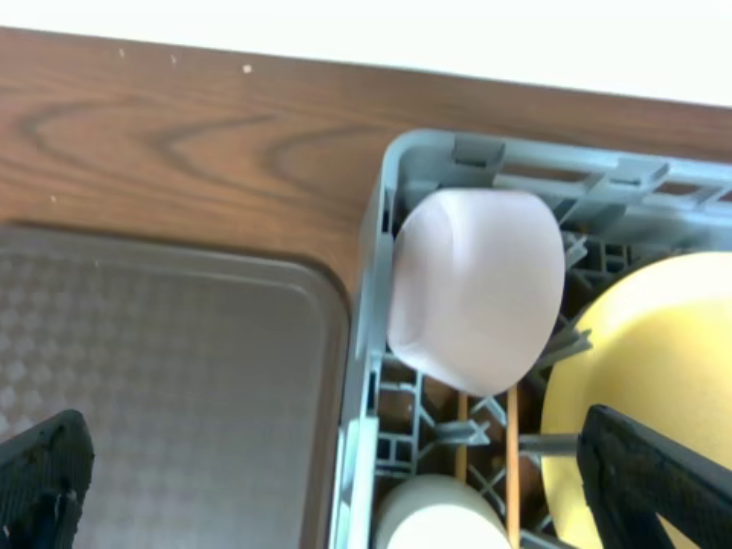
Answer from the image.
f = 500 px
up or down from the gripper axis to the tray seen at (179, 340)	Down.
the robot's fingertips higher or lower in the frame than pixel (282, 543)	Higher.
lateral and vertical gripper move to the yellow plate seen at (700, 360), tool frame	Right by 18 centimeters and down by 7 centimeters.
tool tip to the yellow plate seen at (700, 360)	23 centimeters.
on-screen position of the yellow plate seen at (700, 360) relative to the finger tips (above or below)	Above.
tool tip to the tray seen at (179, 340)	27 centimeters.
